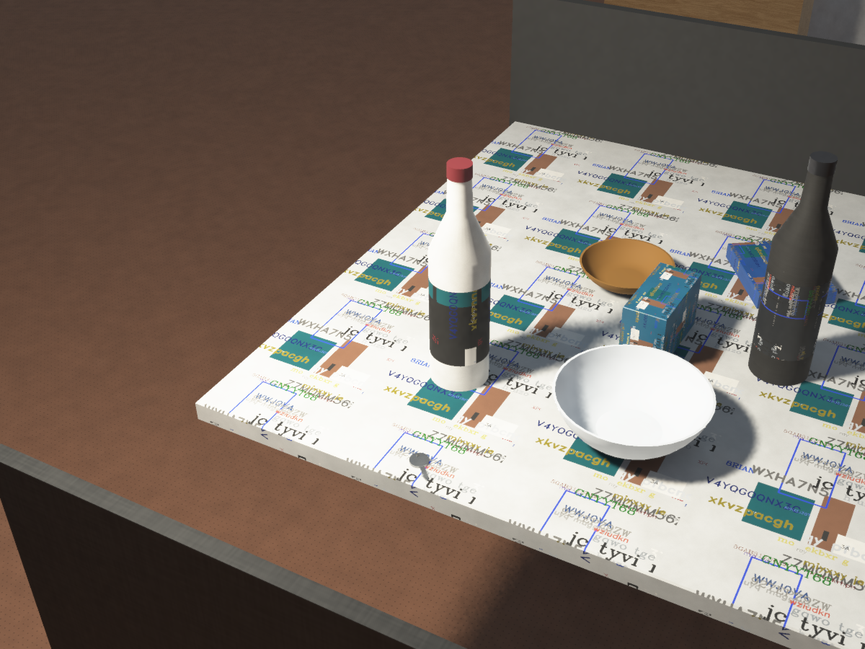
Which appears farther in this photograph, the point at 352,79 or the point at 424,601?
the point at 352,79

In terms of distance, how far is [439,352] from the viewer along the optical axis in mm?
1341

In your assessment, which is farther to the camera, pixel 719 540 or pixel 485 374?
pixel 485 374

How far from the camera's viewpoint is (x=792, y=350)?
4.371ft

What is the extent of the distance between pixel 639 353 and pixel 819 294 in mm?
224

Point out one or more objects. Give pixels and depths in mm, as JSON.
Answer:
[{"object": "bowl", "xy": [633, 400], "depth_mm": 1334}, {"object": "bottle", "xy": [459, 288], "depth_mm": 1274}]

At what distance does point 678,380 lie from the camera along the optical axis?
131.5 centimetres

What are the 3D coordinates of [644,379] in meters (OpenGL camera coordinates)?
(0.263, -0.068, -1.337)

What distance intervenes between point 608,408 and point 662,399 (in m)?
0.068

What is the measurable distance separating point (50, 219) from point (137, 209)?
279mm

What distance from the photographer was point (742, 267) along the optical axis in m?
1.551

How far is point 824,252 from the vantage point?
1.257 m

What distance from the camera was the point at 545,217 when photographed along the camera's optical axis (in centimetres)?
172.2

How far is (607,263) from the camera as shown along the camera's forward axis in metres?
1.593

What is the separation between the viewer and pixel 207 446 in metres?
2.632

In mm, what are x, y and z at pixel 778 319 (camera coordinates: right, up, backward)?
(422, 7, -1316)

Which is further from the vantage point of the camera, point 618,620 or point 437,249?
point 618,620

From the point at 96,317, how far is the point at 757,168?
198.4 centimetres
